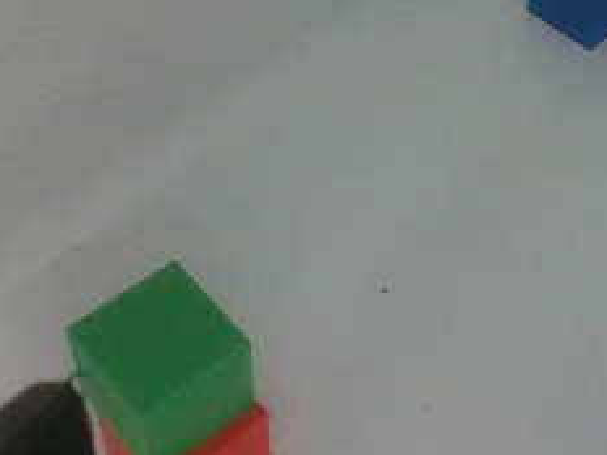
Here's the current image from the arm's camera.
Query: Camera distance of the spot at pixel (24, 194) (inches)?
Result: Roughly 25.2 inches.
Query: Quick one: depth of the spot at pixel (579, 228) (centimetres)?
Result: That's 61.1 centimetres.
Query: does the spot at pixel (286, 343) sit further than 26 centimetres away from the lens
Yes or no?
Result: Yes
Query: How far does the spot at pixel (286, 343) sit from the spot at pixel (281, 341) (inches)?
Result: Around 0.1 inches, point to point.
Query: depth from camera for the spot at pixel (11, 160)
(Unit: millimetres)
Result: Close to 653 millimetres.
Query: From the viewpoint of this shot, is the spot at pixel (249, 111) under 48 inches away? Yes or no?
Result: Yes
